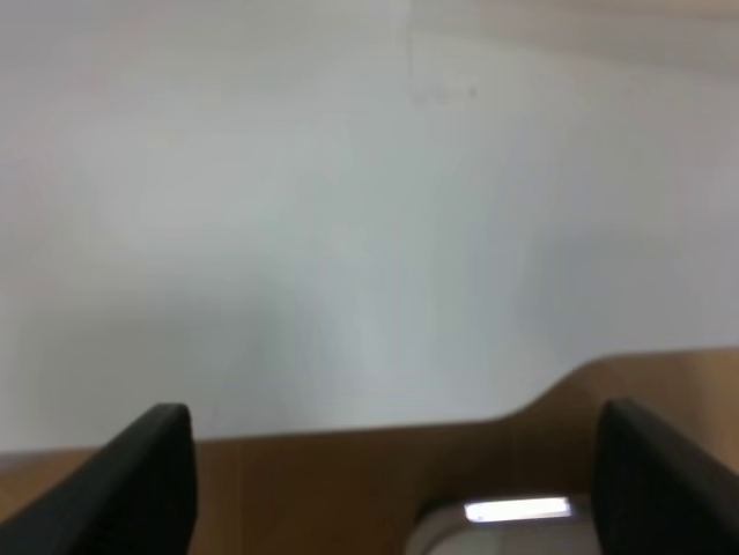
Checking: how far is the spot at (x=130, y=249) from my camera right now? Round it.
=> 32 cm
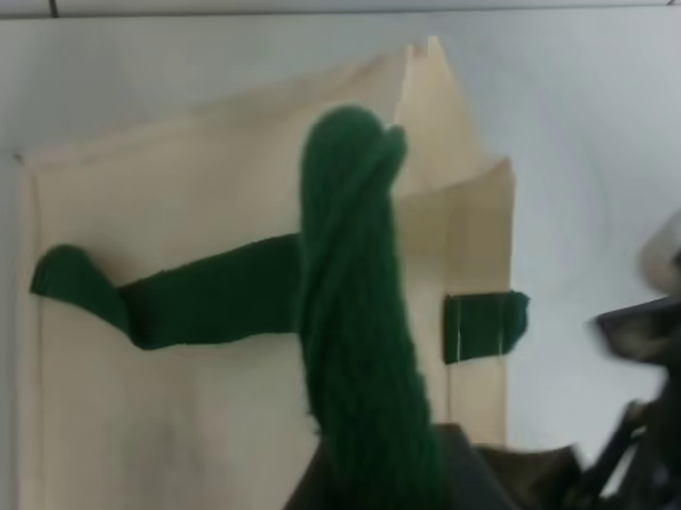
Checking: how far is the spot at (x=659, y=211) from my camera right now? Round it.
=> 53 cm
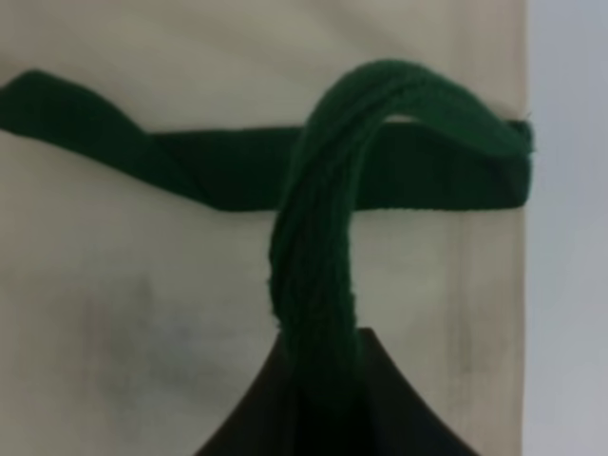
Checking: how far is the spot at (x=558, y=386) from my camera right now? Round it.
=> 33 cm
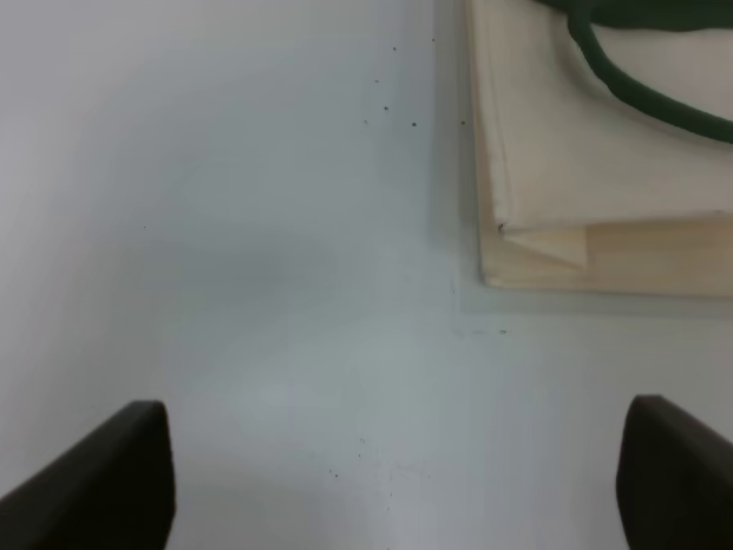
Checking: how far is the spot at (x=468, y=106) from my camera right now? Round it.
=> 49 cm
